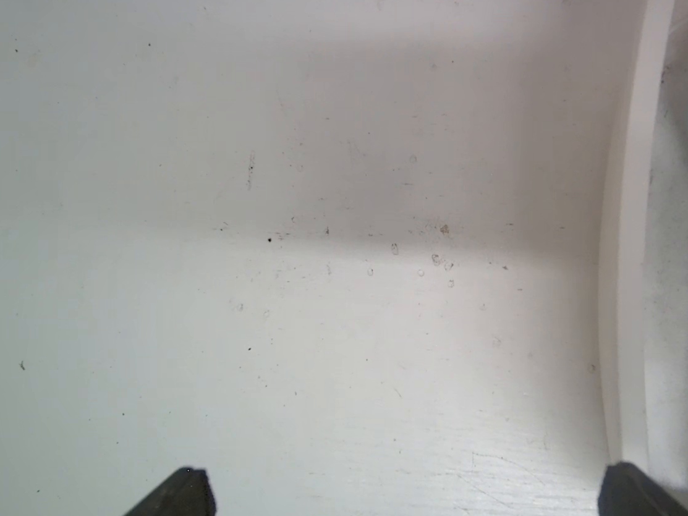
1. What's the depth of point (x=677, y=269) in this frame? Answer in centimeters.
17.6
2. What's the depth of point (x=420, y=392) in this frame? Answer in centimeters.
21.1
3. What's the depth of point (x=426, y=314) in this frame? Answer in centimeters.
21.0
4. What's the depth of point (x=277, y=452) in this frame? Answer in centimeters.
23.0
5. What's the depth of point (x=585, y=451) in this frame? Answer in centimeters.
19.0
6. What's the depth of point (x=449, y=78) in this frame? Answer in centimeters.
20.7
